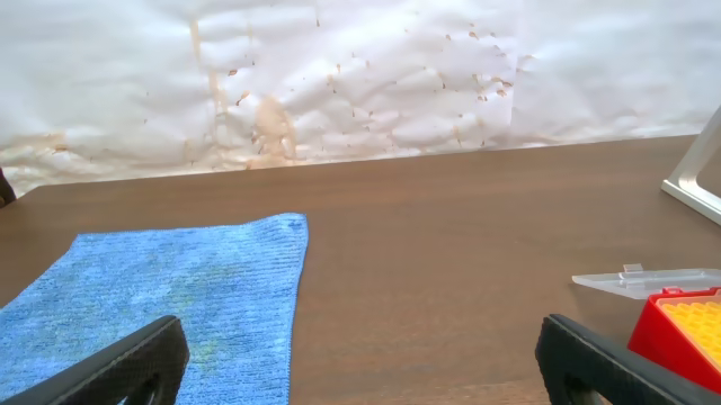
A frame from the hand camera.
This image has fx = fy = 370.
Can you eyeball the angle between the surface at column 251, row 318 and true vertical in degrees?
89 degrees
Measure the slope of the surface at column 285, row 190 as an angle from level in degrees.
0 degrees
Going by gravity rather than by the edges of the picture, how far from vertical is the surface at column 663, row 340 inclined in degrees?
2 degrees
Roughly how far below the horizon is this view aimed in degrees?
30 degrees
